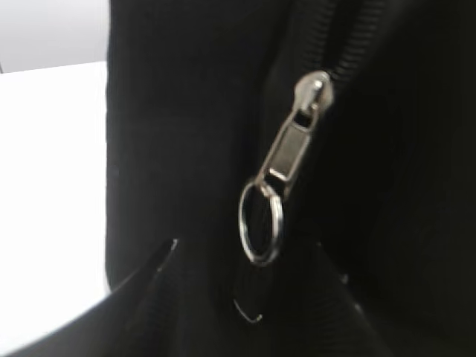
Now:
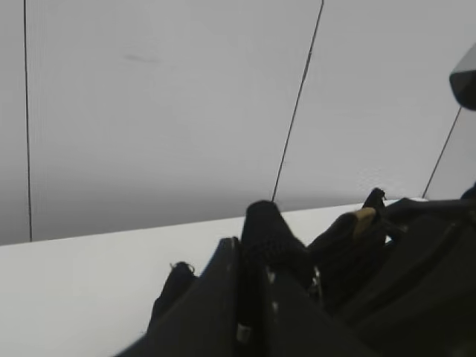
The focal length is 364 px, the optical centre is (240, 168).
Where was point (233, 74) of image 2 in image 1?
out of view
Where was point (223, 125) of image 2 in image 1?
out of view
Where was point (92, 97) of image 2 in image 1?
out of view
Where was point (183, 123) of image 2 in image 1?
out of view
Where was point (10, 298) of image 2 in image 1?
out of view
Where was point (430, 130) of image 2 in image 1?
out of view
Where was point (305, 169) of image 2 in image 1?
out of view
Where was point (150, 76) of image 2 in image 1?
out of view
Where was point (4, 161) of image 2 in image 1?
out of view
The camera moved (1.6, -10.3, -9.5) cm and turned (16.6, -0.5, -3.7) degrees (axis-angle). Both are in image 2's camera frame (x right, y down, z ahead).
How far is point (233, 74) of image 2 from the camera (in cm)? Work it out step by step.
Match in image 1: out of view, so can't triangulate
Depth by eye ≈ 54.4 cm
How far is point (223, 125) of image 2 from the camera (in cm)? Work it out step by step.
Match in image 1: out of view, so can't triangulate
Depth by eye ≈ 57.5 cm
